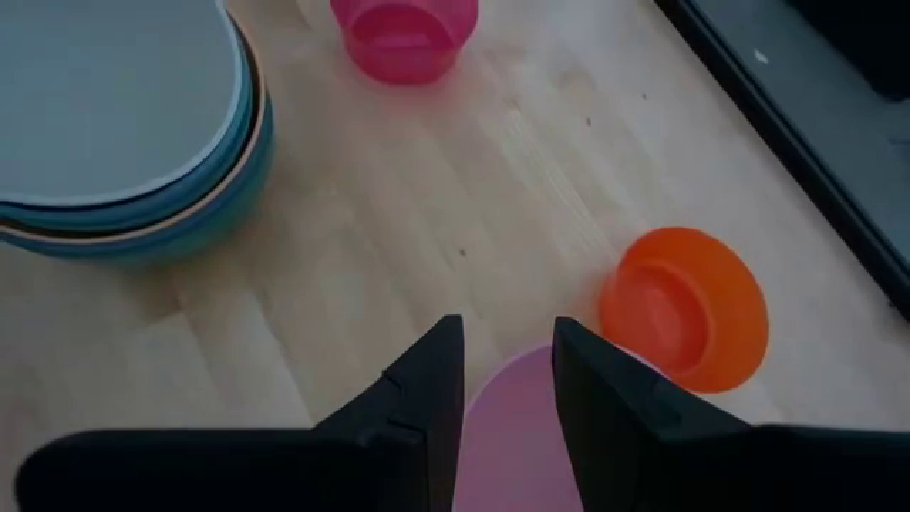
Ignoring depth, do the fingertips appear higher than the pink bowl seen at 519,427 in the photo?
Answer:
yes
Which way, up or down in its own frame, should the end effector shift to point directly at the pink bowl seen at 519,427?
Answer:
down
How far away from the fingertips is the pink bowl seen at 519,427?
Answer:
0.214m
